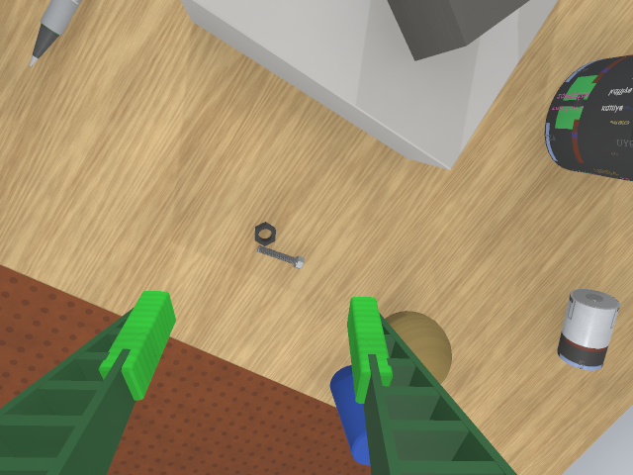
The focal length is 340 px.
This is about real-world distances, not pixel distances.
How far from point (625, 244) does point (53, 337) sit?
142.7 centimetres

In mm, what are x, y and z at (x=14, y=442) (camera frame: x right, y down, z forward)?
(-53, 36, 61)

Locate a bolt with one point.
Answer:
[282,256]

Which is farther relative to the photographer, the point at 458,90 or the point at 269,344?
the point at 269,344

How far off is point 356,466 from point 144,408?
3.300ft

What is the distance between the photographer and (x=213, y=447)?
140.7cm

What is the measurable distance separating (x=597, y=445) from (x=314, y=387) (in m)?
0.38

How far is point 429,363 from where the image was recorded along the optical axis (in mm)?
219

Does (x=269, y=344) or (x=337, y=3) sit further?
(x=269, y=344)

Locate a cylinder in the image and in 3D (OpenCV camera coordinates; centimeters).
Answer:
(350, 414), at (2.4, 12.2, 23.7)

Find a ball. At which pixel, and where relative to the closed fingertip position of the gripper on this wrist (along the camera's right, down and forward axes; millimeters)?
(424, 340), offset (85, 48, 132)

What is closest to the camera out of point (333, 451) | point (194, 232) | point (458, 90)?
point (458, 90)

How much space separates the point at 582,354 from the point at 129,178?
0.37 m

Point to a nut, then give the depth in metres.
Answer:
[267, 239], 0.223 metres

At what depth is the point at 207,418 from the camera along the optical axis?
4.432 feet

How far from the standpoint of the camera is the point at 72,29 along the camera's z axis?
0.17m

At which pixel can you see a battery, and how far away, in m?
[587, 329], 0.281 m

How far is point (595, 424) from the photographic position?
37.6 centimetres

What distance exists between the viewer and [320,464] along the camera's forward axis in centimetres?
157.1

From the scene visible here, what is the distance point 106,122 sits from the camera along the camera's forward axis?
0.18 meters

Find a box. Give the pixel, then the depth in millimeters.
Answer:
(377, 65), 155 millimeters

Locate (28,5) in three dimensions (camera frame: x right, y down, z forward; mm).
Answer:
(-137, -110, 163)

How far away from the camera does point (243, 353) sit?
0.25 meters
